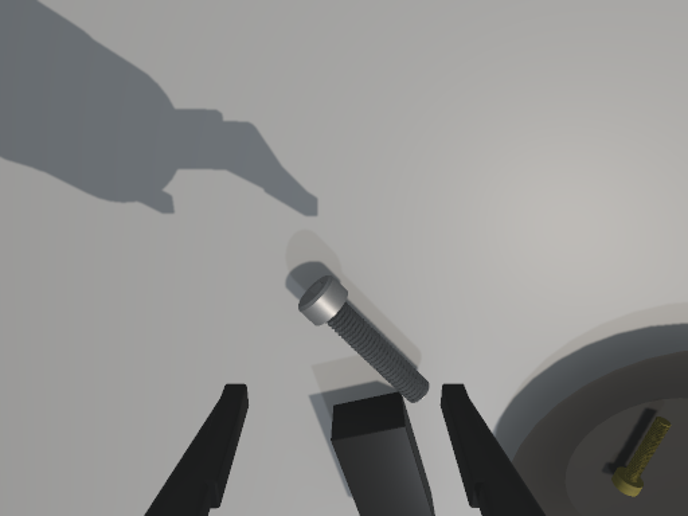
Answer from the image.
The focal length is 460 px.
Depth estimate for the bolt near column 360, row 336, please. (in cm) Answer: ~23.8 cm
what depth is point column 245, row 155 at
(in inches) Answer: ~8.8 in
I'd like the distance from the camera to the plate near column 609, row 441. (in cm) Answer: ~27.8 cm
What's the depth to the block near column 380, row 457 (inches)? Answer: ~10.0 in
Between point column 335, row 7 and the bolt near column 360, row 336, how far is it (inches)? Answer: ~6.1 in
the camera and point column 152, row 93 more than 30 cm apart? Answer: no
